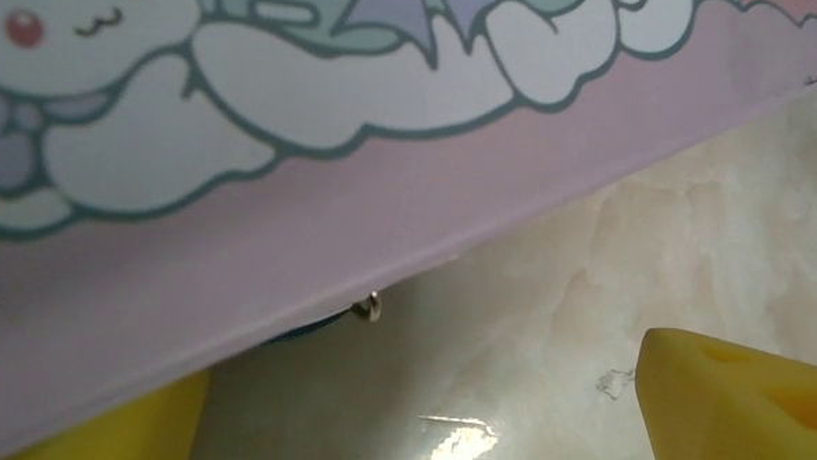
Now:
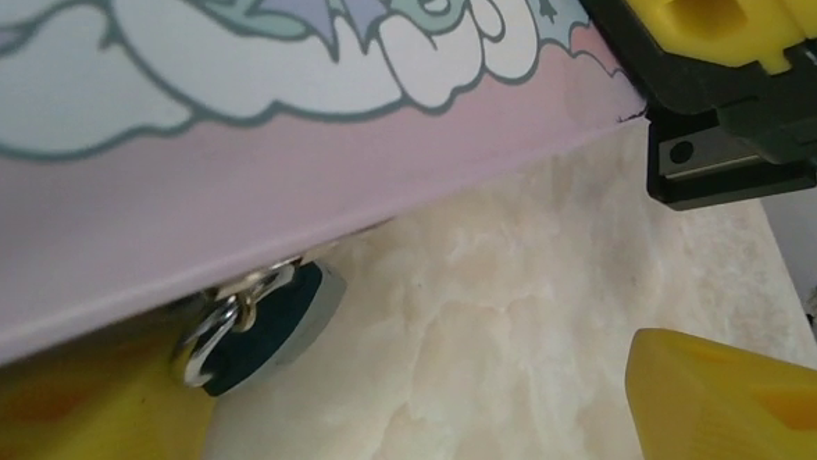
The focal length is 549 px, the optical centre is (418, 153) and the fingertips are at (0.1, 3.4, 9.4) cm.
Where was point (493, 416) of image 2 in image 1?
[673, 291]
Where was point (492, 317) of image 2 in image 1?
[670, 199]
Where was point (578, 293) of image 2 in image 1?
[769, 182]
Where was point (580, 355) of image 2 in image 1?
[770, 245]
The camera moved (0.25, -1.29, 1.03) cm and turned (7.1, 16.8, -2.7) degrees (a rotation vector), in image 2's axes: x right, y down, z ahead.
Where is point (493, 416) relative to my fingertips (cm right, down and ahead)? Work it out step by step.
In image 1: (673, 291)
Lens distortion: small
Without the rotation = (673, 291) rotated by (-7.1, -16.8, 2.7) degrees = (494, 359)
Shift in y = 359 − 416 = -57 px
Pixels from centre = 359 − 153 = 206 px
Depth = (focal length × move down − pixels from centre × move ahead) / shift = (549 × (-1.29) − 206 × 1.03) / (-57) = (-708.21 − 212.18) / (-57) = -920.39 / (-57) = 16.1 cm
Right of the camera = (x − centre x) × depth / focal length = (493 − 418) × 16.1 / 549 = 2.2 cm
Down from the camera = (y − centre y) × depth / focal length = (416 − 153) × 16.1 / 549 = 7.7 cm
Offset = (right, down, depth) − fingertips = (2.2, 7.7, 16.1) − (0.1, 3.4, 9.4) = (2.1, 4.3, 6.7) cm
If I closed now, would that point be between the fingertips? no
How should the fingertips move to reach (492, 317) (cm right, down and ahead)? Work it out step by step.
In image 1: (670, 199)
Lens distortion: small
Without the rotation = (670, 199) rotated by (-7.1, -16.8, 2.7) degrees = (493, 270)
Shift in y = 270 − 317 = -47 px
Pixels from centre = 270 − 153 = 117 px
Depth = (focal length × move down − pixels from centre × move ahead) / shift = (549 × (-1.29) − 117 × 1.03) / (-47) = (-708.21 − 120.51) / (-47) = -828.72 / (-47) = 17.6 cm
Right of the camera = (x − centre x) × depth / focal length = (492 − 418) × 17.6 / 549 = 2.4 cm
Down from the camera = (y − centre y) × depth / focal length = (317 − 153) × 17.6 / 549 = 5.3 cm
Offset = (right, down, depth) − fingertips = (2.4, 5.3, 17.6) − (0.1, 3.4, 9.4) = (2.3, 1.9, 8.2) cm
If I closed now, would that point be between the fingertips? no
